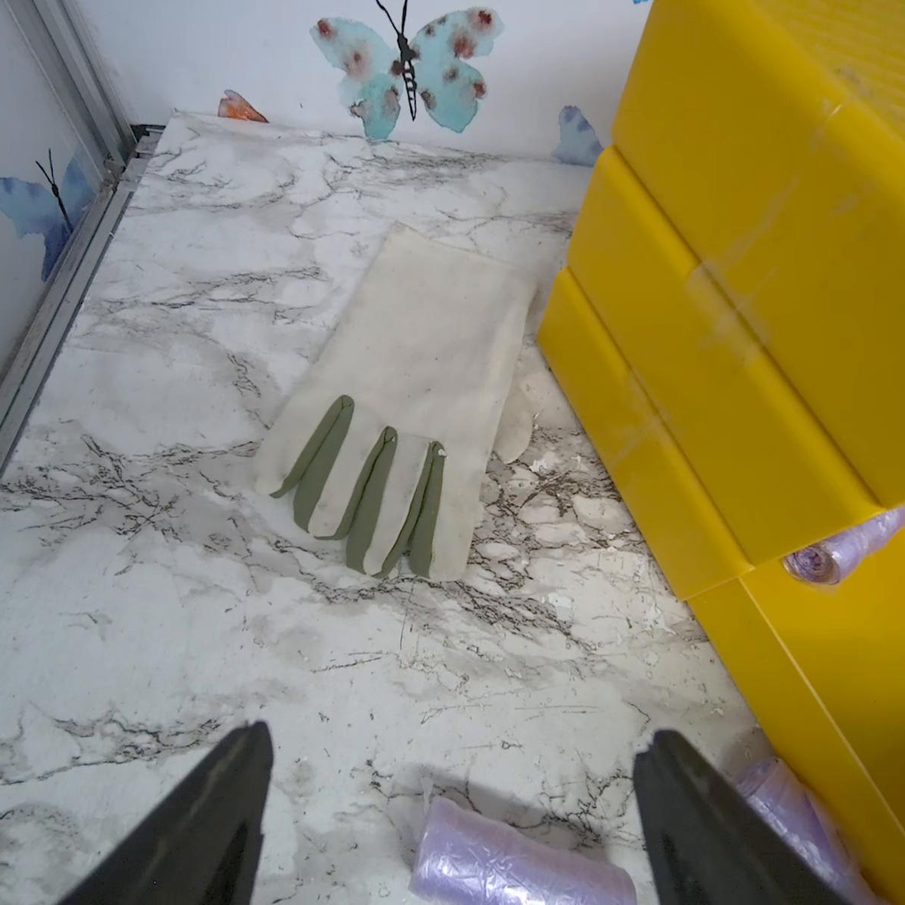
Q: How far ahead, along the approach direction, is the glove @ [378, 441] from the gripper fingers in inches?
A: approx. 9.5 inches
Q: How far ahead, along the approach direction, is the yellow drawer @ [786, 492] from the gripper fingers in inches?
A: approx. 4.8 inches
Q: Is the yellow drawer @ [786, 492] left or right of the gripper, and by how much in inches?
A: right: 5.6 inches
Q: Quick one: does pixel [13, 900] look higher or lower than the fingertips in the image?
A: lower
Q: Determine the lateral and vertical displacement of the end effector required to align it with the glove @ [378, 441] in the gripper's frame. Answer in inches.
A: left: 1.8 inches; down: 2.0 inches
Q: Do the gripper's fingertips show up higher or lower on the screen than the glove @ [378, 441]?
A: lower
